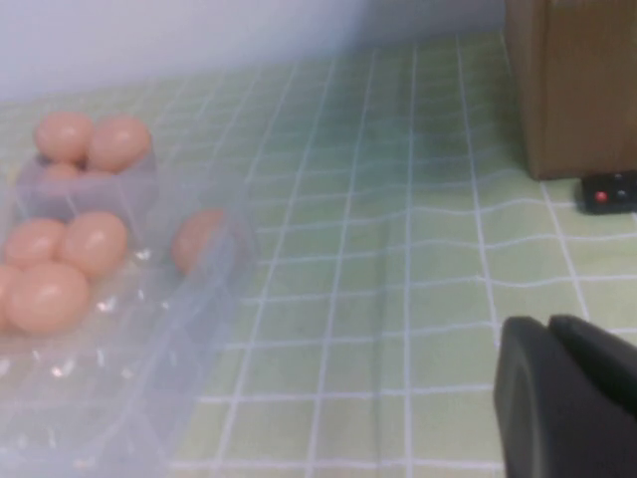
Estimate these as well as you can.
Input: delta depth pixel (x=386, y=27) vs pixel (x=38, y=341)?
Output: 28.3cm
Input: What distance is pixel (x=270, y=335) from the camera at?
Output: 36.2cm
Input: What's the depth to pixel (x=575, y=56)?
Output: 36.0cm
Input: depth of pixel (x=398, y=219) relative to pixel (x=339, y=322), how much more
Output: 6.7cm
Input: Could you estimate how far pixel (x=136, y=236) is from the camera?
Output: 45.3cm
